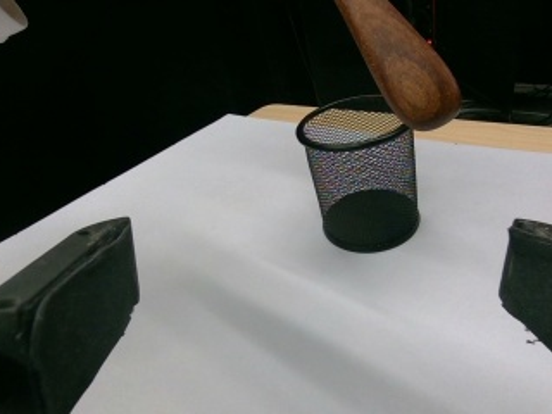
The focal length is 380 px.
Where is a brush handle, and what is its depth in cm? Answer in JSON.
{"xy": [409, 71], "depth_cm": 15.0}
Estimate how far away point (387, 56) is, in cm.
15.3
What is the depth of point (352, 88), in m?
1.651
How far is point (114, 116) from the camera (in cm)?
89.6
